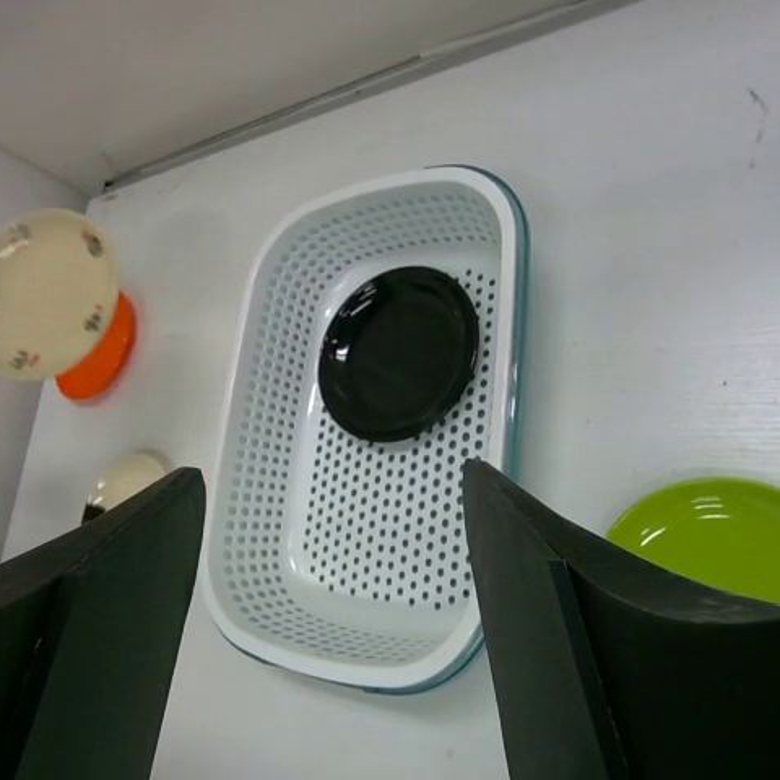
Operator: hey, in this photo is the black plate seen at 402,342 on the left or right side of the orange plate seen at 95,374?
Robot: right
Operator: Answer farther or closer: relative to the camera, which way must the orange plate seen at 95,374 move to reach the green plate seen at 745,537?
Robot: closer
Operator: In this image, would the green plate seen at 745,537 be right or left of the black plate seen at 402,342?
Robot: right
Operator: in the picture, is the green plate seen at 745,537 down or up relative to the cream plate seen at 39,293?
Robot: down
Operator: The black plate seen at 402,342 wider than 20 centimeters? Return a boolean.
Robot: False
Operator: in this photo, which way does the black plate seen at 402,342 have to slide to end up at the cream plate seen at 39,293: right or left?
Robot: left
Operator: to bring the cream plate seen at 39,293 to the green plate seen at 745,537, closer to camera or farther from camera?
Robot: closer
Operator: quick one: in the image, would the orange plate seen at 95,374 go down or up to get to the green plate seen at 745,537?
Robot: down
